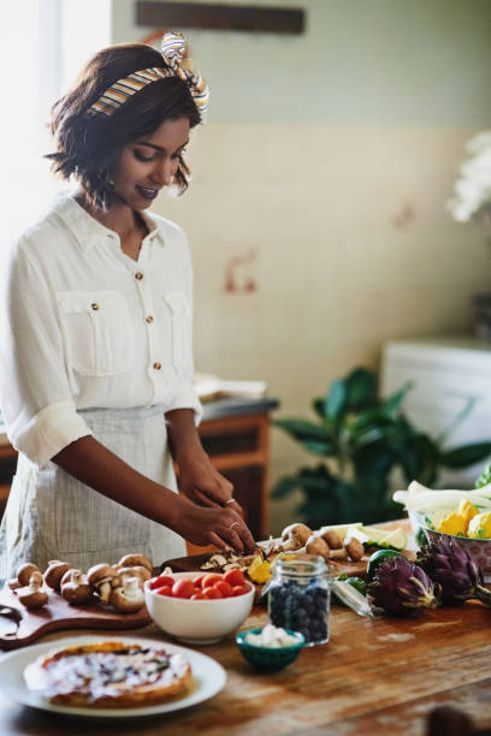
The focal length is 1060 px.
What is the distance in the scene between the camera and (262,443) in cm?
348

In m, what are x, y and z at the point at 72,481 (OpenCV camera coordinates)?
(-0.34, 0.23, 2.10)

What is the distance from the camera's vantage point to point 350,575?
185cm

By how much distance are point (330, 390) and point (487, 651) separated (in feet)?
8.61

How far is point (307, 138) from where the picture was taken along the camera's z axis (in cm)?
411

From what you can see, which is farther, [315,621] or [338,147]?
[338,147]

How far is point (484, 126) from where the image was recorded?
185 inches

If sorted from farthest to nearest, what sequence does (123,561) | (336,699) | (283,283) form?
(283,283)
(123,561)
(336,699)

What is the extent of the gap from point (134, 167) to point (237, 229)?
197cm

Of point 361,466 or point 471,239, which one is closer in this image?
point 361,466

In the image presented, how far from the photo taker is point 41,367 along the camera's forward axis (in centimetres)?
194

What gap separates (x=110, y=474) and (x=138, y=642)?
593 millimetres

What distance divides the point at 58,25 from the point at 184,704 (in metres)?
2.95

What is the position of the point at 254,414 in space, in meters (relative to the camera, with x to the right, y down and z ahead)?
(0.03, 0.15, 3.43)

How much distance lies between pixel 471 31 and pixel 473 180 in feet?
2.72

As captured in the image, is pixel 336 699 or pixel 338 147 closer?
pixel 336 699

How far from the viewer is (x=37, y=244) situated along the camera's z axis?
2.04m

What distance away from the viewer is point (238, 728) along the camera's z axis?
4.10ft

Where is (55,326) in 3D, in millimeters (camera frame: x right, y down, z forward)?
(-359, -79, 1997)

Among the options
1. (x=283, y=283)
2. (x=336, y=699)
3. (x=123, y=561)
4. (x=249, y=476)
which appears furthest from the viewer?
(x=283, y=283)

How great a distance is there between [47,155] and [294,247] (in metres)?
2.14

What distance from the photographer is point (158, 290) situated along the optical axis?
223 centimetres

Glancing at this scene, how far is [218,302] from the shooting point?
3975mm
